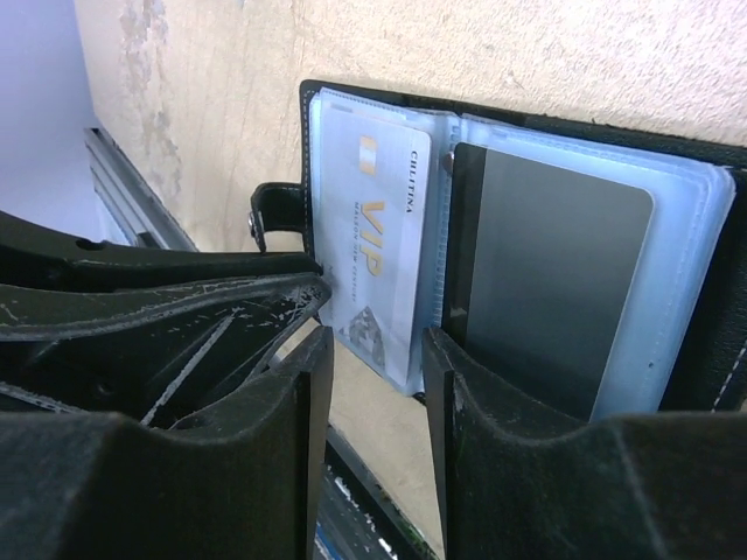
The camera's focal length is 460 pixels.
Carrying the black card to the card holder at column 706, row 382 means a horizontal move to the right in the frame.
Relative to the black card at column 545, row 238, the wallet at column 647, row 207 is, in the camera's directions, 0.013 m to the right, 0.004 m up and 0.019 m back.
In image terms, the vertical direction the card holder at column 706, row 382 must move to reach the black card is up.
